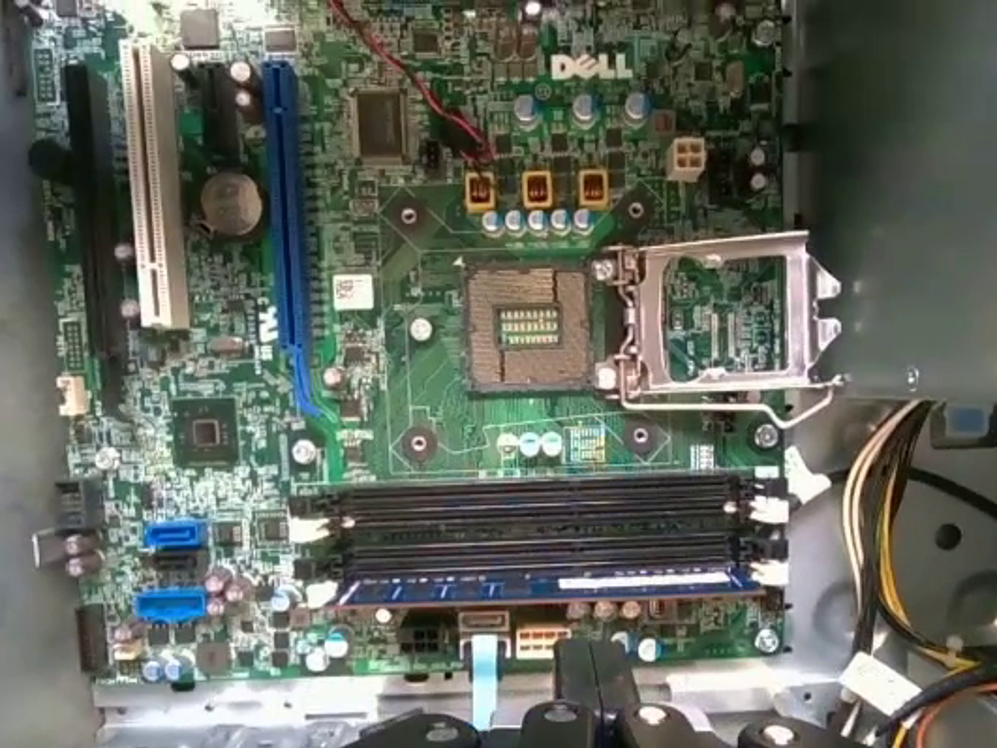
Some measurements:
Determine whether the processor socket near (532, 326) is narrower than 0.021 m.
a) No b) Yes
a
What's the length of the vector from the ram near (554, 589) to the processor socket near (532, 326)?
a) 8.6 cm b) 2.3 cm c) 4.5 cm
a
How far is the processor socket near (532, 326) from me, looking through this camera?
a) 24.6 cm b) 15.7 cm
a
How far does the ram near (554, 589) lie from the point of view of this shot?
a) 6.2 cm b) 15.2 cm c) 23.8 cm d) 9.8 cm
c
